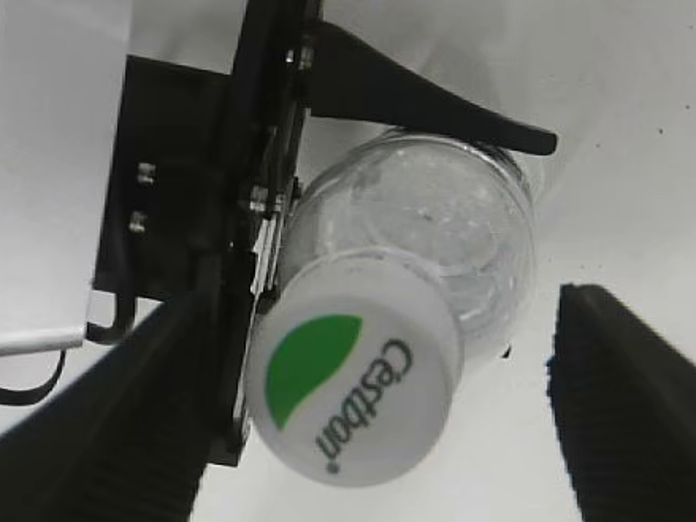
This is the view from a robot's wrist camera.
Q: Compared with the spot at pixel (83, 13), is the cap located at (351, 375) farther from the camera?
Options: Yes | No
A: No
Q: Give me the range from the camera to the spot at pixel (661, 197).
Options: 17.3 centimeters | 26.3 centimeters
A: 26.3 centimeters
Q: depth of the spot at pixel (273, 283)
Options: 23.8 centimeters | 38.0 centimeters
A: 23.8 centimeters
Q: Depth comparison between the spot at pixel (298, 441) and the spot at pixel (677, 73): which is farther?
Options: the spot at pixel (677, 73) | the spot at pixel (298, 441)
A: the spot at pixel (677, 73)
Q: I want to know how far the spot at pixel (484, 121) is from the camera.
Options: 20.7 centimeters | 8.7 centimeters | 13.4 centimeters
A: 20.7 centimeters
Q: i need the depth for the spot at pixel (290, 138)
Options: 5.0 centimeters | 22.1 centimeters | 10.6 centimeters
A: 22.1 centimeters
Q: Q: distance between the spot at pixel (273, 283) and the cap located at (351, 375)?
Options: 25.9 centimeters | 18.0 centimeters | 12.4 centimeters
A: 12.4 centimeters
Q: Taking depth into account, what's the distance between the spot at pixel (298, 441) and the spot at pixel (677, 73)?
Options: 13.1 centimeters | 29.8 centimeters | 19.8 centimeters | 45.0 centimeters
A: 19.8 centimeters
